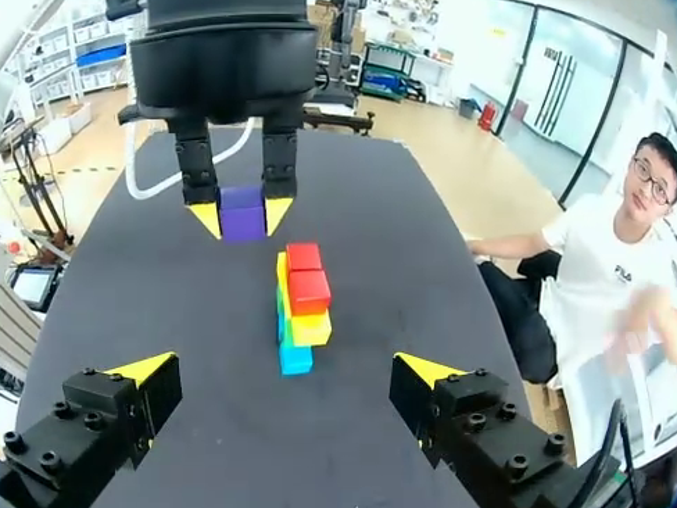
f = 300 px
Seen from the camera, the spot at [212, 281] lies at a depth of 358 mm.
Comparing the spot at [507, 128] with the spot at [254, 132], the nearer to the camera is the spot at [254, 132].
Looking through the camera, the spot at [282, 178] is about 189 mm away.
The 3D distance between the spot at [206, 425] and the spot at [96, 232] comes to 364 mm.
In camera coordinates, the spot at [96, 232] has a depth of 363 mm.
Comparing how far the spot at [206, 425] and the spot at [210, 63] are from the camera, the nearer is the spot at [210, 63].
